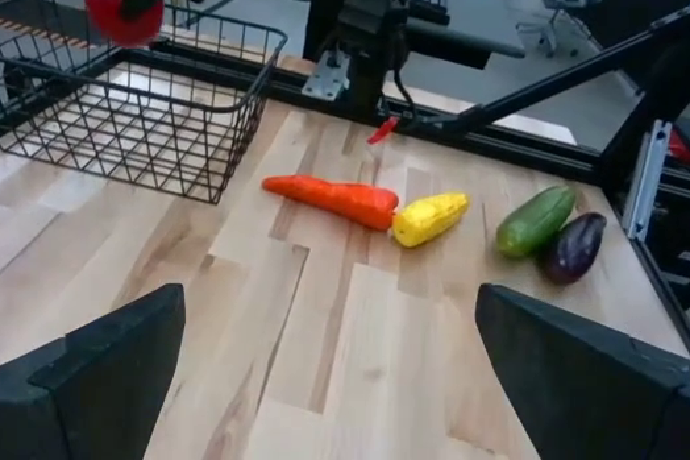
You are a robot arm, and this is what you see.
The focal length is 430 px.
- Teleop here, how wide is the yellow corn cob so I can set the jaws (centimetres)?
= 3.9
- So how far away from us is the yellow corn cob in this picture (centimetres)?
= 42.9
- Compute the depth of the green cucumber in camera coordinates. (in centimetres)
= 43.1
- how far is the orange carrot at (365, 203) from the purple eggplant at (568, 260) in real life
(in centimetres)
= 20.5
